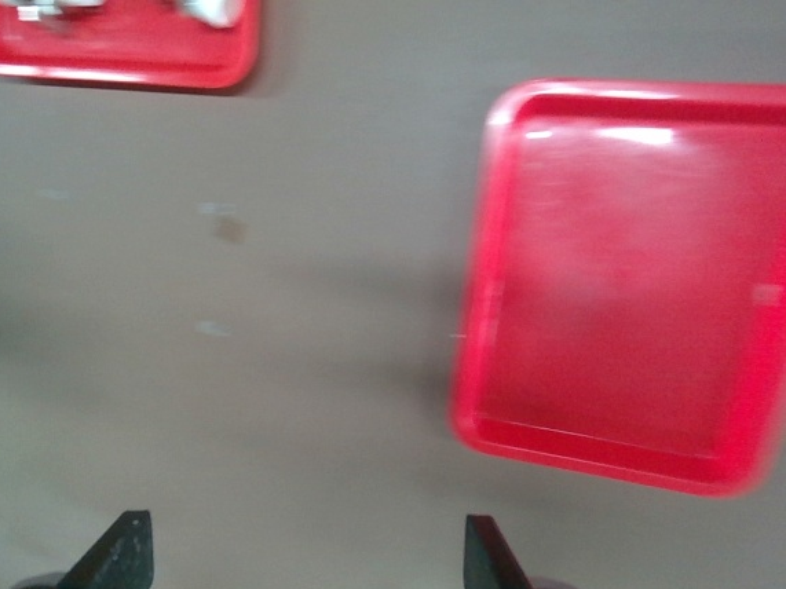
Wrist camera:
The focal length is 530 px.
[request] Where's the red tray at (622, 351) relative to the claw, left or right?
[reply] right
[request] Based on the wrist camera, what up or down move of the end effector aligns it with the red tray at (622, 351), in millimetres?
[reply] up: 5 mm
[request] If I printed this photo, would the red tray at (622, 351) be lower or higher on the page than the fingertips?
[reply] higher
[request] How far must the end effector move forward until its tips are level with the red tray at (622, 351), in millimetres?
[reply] 320 mm
